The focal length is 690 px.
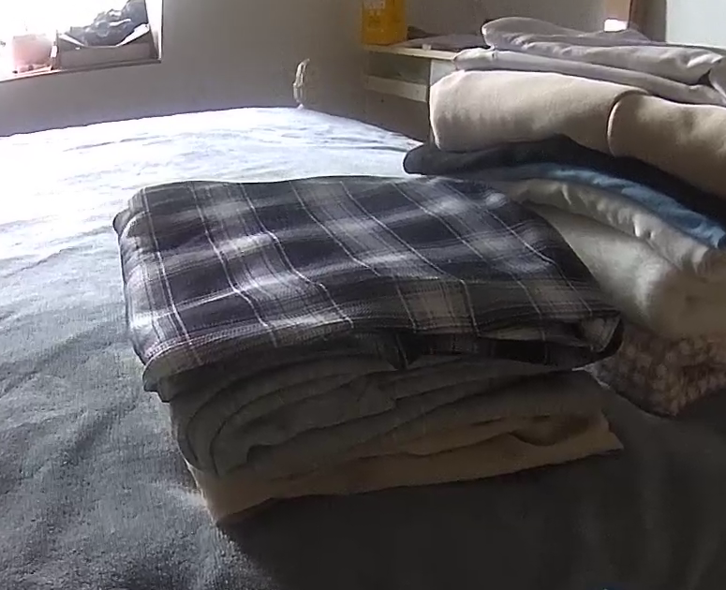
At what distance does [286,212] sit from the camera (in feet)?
1.403

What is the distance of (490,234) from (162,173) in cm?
72.2

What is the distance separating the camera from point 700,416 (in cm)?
41.5

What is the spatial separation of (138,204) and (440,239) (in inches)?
7.64

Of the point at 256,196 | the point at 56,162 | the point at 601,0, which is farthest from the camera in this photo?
the point at 601,0

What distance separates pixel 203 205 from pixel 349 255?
0.394ft

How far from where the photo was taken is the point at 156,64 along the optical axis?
229.5cm

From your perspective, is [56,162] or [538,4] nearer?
[56,162]

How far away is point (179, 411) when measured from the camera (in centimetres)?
28.7

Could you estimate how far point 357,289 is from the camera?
0.308 meters

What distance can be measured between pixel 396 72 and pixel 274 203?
200.0 cm

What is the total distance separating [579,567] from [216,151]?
100.5 cm

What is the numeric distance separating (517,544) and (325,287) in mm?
148

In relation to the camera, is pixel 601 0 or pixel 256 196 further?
pixel 601 0

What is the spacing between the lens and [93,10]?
265.4cm

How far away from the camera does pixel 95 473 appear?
0.336 metres

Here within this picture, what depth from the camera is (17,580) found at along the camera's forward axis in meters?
0.263

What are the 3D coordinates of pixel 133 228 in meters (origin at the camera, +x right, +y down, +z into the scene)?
(-0.139, -0.044, 0.413)

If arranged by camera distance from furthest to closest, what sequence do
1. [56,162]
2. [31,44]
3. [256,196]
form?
[31,44] → [56,162] → [256,196]

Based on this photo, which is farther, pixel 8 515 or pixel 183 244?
pixel 183 244

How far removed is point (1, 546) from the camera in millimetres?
281

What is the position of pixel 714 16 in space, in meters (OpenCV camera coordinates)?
(0.939, -0.810, 1.646)

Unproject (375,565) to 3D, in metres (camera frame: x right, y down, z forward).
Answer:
(0.005, 0.117, 0.288)
